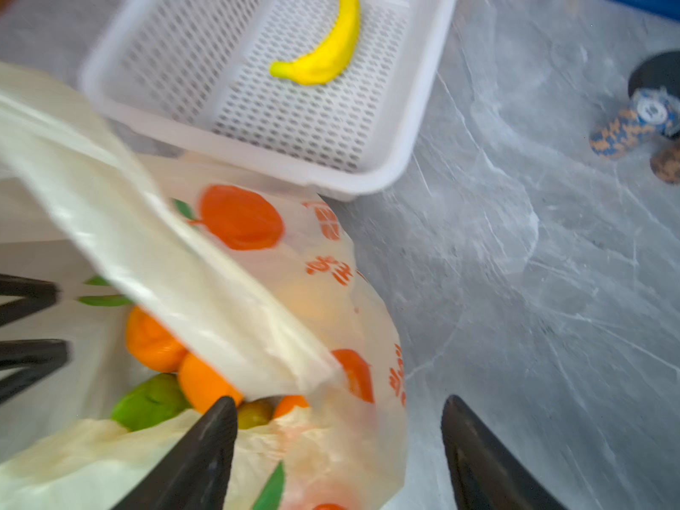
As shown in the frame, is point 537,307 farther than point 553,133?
No

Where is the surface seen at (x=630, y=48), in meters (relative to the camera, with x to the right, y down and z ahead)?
(0.365, -0.243, 0.354)

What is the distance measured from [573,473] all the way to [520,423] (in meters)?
0.050

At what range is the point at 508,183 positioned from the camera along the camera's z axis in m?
0.308

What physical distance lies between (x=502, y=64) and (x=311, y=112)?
0.245 m

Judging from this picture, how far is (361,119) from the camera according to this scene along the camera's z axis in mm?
322

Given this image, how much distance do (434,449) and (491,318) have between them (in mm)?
120

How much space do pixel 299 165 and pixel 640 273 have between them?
34.2 cm

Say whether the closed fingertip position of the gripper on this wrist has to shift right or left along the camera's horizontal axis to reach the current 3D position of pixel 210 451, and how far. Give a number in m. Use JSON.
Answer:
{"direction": "left", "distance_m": 0.033}

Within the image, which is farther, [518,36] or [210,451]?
[518,36]

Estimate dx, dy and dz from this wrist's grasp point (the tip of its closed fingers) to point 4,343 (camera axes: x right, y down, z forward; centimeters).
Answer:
(-15.2, -1.0, 3.5)

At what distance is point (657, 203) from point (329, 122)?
0.358 meters

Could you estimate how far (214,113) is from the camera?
326 millimetres

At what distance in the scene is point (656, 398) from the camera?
0.255 m

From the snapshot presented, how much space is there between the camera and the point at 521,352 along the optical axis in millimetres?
265

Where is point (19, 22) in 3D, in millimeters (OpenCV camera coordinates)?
(-435, -296, 376)

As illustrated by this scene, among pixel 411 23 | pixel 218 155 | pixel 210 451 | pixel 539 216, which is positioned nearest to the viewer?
pixel 210 451

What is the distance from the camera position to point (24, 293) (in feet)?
0.545

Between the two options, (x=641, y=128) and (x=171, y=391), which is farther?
(x=641, y=128)

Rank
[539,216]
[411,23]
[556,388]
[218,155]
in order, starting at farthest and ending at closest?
[411,23] → [539,216] → [556,388] → [218,155]

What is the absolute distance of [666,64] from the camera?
330 millimetres

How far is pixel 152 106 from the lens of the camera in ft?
0.874

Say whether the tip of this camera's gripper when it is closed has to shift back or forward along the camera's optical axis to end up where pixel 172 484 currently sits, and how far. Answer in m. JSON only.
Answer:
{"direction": "back", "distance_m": 0.033}

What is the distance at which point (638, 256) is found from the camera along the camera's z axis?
287mm

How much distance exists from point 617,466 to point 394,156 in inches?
11.86

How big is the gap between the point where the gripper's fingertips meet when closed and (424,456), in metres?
0.200

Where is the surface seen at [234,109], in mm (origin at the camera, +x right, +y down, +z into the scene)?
(-122, -159, 327)
